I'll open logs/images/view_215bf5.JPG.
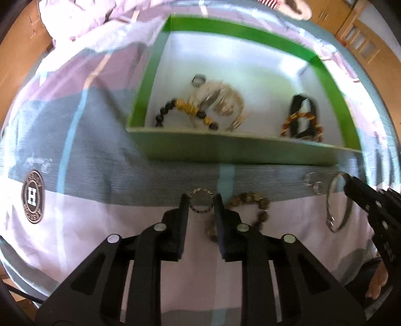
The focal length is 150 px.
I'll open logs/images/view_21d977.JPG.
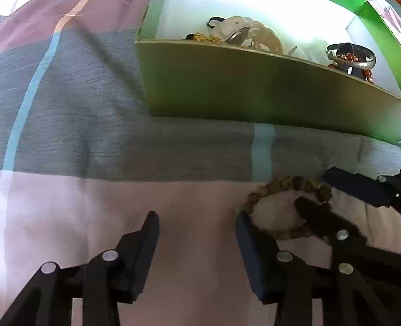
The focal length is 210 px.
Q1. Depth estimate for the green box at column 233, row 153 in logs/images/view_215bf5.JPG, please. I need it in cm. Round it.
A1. 13 centimeters.

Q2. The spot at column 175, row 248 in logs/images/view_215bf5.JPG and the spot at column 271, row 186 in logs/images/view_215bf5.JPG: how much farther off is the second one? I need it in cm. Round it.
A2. 10 centimeters.

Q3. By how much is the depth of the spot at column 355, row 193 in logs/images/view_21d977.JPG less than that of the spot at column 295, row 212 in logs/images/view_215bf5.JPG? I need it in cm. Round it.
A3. 4 centimeters.

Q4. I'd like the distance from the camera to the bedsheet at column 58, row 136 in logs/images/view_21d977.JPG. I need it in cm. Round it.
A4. 14 centimeters.

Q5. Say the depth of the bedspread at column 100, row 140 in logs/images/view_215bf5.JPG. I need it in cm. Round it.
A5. 16 centimeters.

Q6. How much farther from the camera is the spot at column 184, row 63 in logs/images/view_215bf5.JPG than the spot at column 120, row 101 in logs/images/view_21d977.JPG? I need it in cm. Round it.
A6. 6 centimeters.

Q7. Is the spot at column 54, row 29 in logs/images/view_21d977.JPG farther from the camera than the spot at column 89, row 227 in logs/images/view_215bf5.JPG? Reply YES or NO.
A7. YES.

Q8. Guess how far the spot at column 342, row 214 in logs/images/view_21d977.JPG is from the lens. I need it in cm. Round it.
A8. 14 centimeters.

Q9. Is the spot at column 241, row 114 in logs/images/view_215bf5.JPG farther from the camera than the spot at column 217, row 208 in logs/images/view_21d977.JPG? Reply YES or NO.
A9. YES.

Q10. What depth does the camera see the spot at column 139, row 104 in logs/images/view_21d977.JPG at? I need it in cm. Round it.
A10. 15 centimeters.

